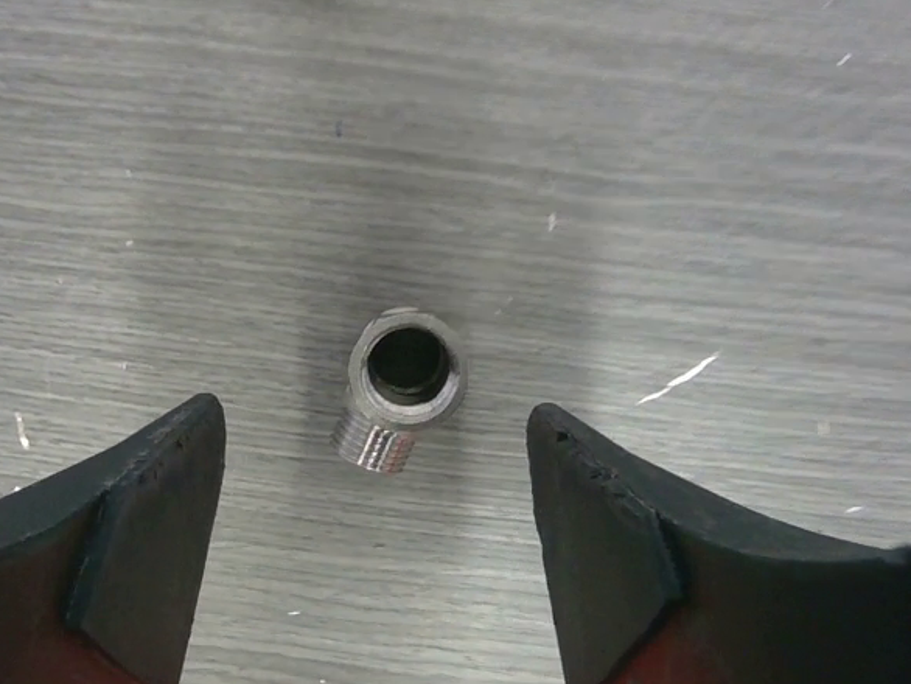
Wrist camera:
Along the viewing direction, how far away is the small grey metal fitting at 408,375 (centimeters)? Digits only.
18.8
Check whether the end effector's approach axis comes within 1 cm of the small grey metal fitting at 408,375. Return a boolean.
False
